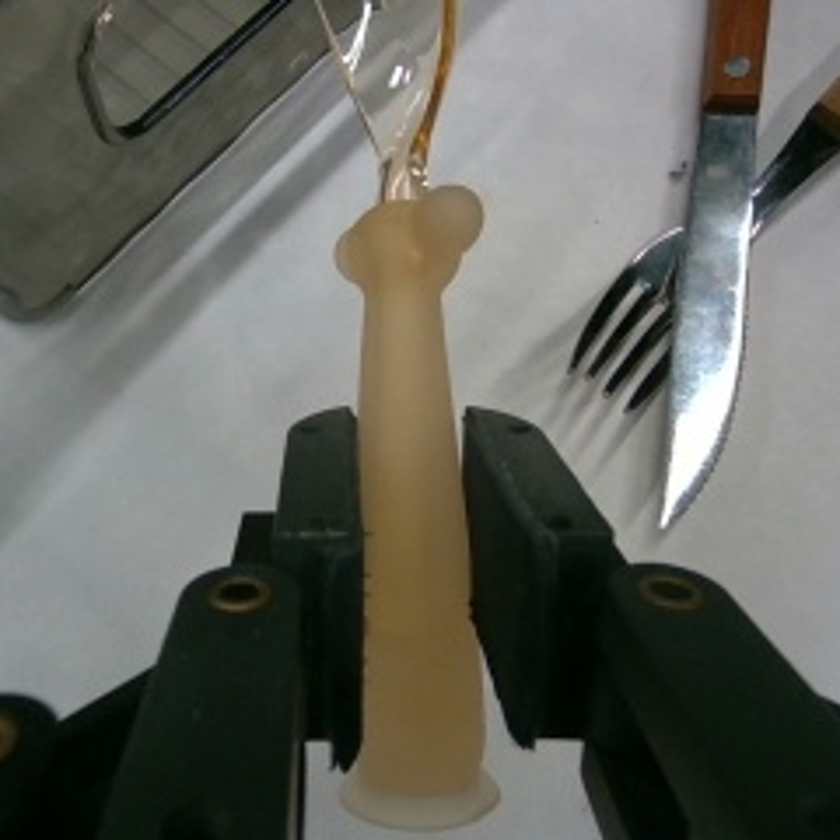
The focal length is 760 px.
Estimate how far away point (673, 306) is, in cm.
17.8
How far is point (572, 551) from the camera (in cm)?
7.2
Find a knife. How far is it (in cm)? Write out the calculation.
Position in the image: (719, 211)
Edge pixels: (680, 261), (746, 266)
Apparent span = sqrt((746 - 680)^2 + (266 - 261)^2) = 66 px
Physical span: about 1.6 cm
Depth = focal length * physical span / apparent span = 760 * 1.6 / 66 = 18.4 cm
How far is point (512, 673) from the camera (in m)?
0.078
